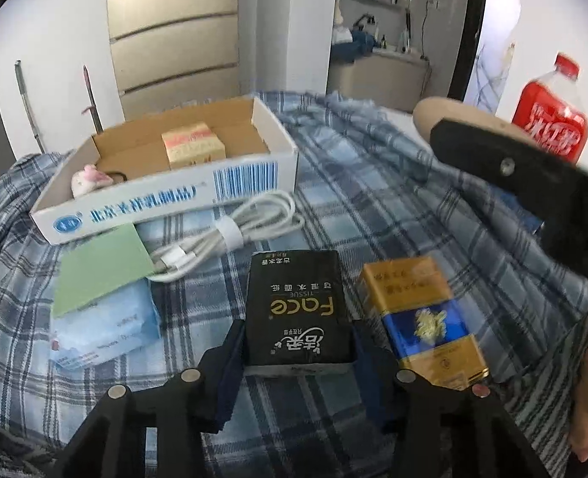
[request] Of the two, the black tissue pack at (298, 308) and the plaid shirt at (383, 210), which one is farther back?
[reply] The plaid shirt
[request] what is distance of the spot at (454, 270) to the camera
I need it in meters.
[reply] 0.170 m
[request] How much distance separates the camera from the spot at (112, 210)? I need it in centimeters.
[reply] 16.8 cm
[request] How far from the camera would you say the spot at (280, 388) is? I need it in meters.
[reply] 0.113 m
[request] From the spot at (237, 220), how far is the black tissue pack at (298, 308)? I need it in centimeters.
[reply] 8.5 cm
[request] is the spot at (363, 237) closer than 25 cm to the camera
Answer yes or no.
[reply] Yes
